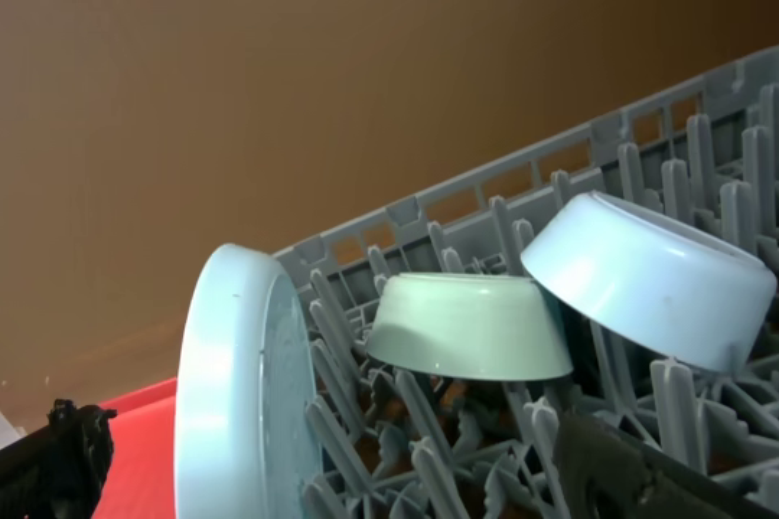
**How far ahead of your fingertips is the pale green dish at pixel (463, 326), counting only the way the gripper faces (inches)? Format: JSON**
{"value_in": 5}

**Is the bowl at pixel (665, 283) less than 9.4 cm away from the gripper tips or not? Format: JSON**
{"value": false}

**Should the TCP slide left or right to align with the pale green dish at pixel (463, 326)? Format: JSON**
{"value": "right"}

